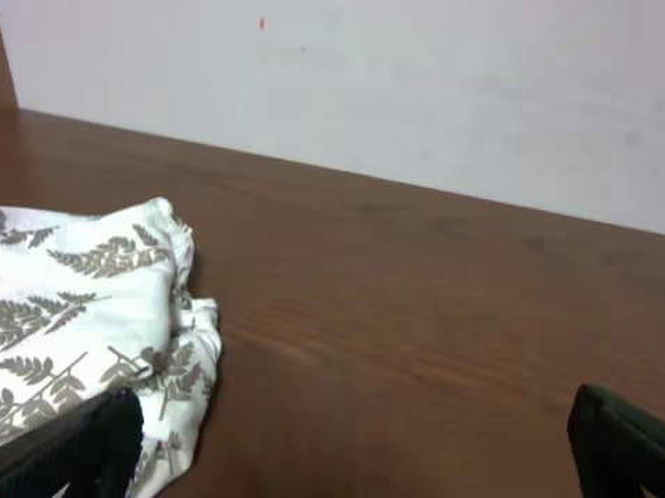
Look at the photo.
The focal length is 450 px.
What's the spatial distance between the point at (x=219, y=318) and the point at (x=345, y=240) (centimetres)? 16.9 centimetres.
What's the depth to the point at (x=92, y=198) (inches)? 18.3 inches.
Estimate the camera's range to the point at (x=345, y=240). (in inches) 18.3 inches.
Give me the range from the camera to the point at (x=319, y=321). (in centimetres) 35.7 centimetres.
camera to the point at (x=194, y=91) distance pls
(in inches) 23.3 inches.
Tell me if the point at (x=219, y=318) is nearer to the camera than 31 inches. Yes.
